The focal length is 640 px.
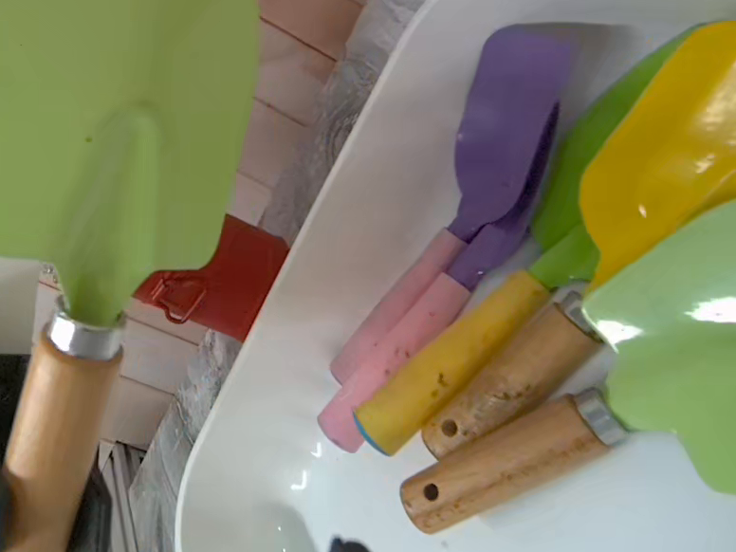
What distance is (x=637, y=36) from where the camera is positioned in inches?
12.60

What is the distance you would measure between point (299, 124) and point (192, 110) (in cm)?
50.8

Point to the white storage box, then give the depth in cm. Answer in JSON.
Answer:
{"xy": [266, 347], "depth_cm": 38.1}

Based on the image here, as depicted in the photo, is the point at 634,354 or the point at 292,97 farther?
the point at 292,97

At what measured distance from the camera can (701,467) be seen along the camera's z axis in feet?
0.823

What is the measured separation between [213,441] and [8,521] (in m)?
0.244

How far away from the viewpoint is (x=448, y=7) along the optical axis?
35.2cm

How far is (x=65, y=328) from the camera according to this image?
136mm

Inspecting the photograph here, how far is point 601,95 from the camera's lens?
0.329 m

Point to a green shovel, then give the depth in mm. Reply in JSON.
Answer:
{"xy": [107, 49], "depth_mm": 114}

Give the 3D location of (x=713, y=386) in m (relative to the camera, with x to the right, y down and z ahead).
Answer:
(0.103, 0.031, 0.256)

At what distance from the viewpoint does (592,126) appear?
0.318 m

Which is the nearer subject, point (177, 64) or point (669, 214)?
point (177, 64)

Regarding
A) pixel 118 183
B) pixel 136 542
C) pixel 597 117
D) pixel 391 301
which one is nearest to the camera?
pixel 118 183

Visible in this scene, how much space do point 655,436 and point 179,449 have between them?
0.405m

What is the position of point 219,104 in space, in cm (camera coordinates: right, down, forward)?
(-3.4, -3.6, 14.0)

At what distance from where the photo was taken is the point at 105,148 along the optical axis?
121 millimetres

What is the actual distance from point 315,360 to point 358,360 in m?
0.038

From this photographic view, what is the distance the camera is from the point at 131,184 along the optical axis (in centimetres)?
12.8
